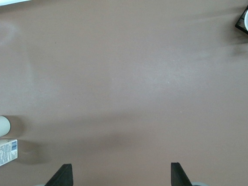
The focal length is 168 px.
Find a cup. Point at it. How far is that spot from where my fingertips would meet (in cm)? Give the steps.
Where the fingertips would meet: pixel (122, 165), depth: about 16.4 cm
Cup: pixel (1, 124), depth: about 57.5 cm
Forward = object depth - fingertip depth = 57.5 - 16.4 = 41.1 cm
Right of the fingertips: about -45.0 cm
Down from the fingertips: about 1.1 cm
Straight-line distance = sqrt(forward^2 + right^2 + down^2) = sqrt(41.1^2 + (-45.0)^2 + 1.1^2) = 61.0 cm
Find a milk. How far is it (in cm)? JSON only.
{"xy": [3, 153], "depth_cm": 57.3}
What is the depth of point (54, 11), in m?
0.589
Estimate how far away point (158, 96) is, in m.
0.591
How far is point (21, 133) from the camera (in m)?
0.626
